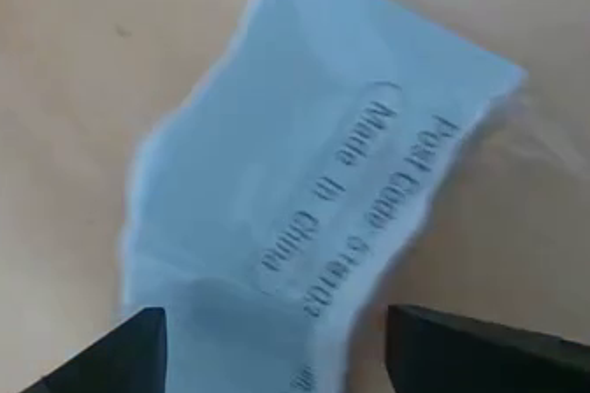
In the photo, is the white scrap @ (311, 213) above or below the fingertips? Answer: Above.
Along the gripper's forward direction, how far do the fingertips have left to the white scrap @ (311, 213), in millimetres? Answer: 6 millimetres.
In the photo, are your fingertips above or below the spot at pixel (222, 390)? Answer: Above.
